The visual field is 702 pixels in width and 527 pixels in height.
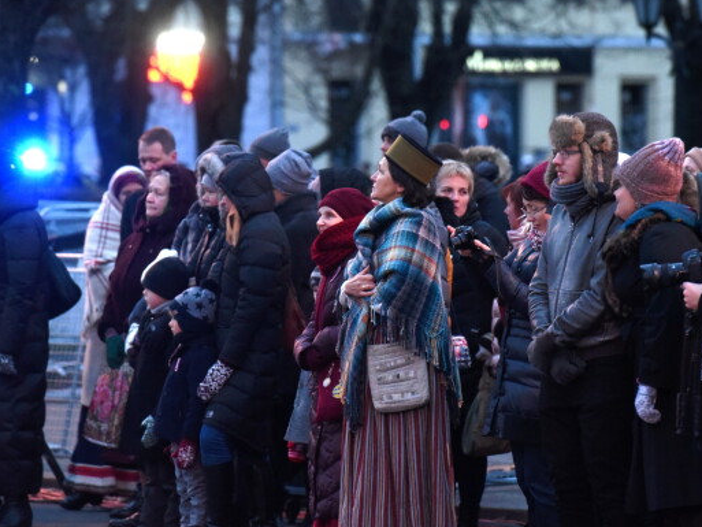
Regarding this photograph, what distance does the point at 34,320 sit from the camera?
2110 centimetres

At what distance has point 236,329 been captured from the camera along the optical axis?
18.4 m

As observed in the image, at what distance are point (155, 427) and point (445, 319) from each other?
2669 millimetres

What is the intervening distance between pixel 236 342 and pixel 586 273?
3434 mm

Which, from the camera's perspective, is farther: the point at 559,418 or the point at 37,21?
the point at 37,21

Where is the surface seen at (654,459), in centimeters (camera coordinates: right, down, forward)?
(123, 79, 1465)

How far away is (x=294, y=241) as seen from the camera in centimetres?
2046

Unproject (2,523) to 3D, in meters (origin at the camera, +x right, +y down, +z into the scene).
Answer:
(-2.04, 1.52, 21.24)

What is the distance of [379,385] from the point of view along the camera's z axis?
1681 cm

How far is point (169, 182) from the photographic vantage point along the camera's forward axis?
71.1 ft

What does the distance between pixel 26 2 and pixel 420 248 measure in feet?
63.3

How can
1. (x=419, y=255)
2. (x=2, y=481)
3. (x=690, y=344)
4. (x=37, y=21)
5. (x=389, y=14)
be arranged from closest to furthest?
(x=690, y=344)
(x=419, y=255)
(x=2, y=481)
(x=37, y=21)
(x=389, y=14)

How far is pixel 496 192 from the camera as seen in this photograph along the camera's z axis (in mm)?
21935

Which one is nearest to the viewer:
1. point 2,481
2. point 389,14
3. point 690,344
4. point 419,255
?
point 690,344

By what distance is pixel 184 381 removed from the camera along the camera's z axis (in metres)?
19.0

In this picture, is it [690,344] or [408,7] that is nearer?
[690,344]

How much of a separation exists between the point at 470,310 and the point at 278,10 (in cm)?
5467

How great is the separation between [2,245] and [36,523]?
2.01 meters

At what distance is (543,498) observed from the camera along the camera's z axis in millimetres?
17021

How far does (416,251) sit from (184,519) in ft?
10.3

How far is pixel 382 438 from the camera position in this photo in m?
16.9

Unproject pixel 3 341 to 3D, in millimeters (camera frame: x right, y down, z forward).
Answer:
(-1989, 446, 20808)

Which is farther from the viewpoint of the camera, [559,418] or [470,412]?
[470,412]
